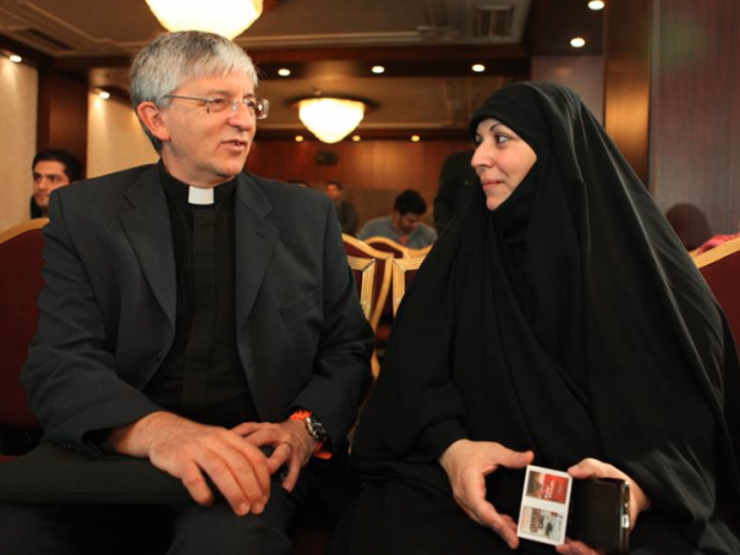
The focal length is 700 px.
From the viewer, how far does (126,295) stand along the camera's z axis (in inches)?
60.9

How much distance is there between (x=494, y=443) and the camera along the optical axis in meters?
1.36

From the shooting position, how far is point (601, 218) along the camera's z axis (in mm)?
1430

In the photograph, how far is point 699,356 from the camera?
1353 millimetres

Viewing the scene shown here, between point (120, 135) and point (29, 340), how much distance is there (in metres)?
9.58

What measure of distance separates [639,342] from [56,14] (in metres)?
7.28

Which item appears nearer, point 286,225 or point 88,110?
point 286,225

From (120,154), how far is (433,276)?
33.4 ft

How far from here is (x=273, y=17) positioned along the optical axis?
7002 mm

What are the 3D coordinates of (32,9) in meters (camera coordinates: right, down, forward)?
(-3.29, -2.62, 6.88)

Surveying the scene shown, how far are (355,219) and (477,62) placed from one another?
121 inches

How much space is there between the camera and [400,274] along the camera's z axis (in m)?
2.07

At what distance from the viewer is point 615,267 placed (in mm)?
1404

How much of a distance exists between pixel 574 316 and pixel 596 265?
0.38ft

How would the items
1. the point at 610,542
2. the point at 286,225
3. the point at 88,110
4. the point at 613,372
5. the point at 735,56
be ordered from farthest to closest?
1. the point at 88,110
2. the point at 735,56
3. the point at 286,225
4. the point at 613,372
5. the point at 610,542

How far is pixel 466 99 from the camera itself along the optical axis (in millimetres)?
10330

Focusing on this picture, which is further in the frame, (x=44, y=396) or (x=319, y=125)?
(x=319, y=125)

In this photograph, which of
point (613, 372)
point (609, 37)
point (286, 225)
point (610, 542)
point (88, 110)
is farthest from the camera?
point (88, 110)

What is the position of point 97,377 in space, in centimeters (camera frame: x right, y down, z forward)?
(-55, 20, 142)

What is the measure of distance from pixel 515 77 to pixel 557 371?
24.8ft

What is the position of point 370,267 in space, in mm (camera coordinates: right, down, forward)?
(0, -30, 2037)

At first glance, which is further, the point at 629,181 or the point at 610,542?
the point at 629,181

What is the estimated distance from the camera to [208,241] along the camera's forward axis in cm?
167
